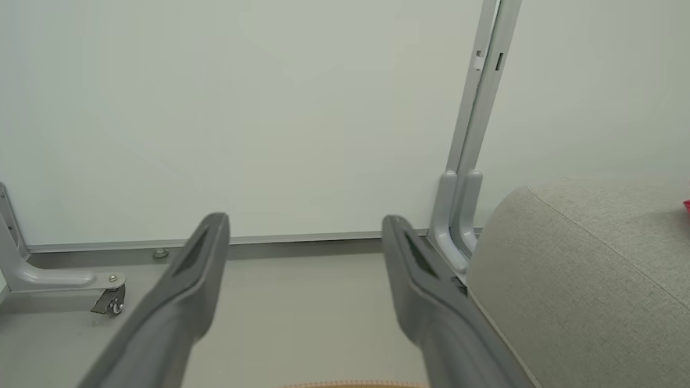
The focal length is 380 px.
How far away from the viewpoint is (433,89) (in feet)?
2.703

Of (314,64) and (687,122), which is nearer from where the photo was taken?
(314,64)

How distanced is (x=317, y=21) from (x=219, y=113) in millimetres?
249

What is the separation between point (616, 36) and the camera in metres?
0.870

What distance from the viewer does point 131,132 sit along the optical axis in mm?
697

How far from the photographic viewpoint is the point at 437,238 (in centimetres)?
94.9

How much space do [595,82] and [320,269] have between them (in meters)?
0.740

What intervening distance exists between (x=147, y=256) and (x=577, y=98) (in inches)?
41.53

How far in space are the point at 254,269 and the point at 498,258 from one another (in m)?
0.529

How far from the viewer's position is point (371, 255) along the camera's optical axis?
3.251 feet

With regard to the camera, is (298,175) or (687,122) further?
(687,122)

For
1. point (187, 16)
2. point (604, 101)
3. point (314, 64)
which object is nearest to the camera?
point (187, 16)

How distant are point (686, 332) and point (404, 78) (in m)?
0.583

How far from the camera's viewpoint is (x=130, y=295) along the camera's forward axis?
75.6 centimetres

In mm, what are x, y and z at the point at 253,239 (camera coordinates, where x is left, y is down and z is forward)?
(212, 105, 875)

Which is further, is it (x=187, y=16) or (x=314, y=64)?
(x=314, y=64)

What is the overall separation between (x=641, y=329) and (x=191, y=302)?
0.511 m

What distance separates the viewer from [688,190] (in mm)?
601

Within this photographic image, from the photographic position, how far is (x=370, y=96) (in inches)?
31.29

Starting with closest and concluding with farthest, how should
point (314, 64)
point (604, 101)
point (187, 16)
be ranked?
point (187, 16) → point (314, 64) → point (604, 101)

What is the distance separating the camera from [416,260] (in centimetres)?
9.1

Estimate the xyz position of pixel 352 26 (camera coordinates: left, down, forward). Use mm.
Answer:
(-12, -313, 724)

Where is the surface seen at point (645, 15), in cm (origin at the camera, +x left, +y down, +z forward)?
(-62.5, -37.3, 86.4)
